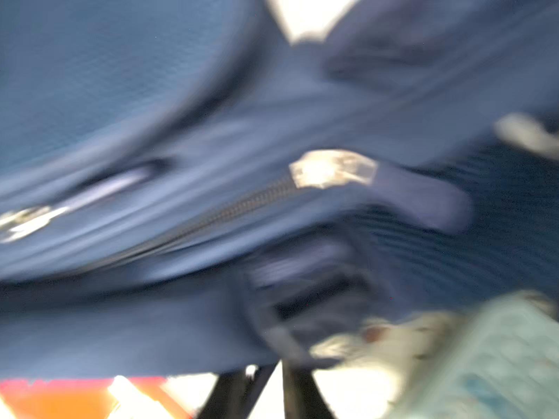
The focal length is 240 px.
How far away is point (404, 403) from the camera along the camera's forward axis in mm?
128

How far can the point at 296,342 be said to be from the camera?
117 millimetres

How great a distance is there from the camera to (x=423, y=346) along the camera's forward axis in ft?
0.428

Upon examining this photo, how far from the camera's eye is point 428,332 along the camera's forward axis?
0.130m

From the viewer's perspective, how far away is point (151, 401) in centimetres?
13.8

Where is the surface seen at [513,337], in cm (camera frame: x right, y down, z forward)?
(10.8, 5.5, 11.7)

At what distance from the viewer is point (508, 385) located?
0.114 m

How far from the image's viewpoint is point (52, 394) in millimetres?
145

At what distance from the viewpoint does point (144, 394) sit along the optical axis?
13.8 cm

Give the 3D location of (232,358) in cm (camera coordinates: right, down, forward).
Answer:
(-2.3, 6.7, 11.3)

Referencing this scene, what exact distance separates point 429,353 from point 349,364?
41 millimetres

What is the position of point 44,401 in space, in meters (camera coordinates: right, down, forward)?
(-0.152, 0.116, 0.146)

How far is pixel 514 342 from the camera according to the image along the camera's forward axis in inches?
4.60
